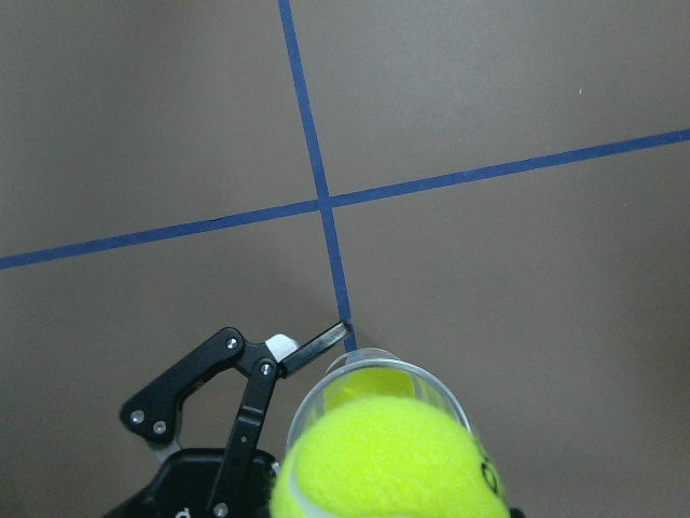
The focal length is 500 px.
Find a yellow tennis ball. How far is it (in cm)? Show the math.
Pixel: (384, 455)
Opposite edges: (287, 457), (485, 457)
Apparent span = 485 - 287 = 198 px
Actual span ≈ 5.5 cm
Depth = focal length · actual span / apparent span = 500 · 5.5 / 198 = 13.9 cm
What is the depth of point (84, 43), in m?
0.448
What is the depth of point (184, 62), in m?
0.445
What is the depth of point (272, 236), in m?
0.424
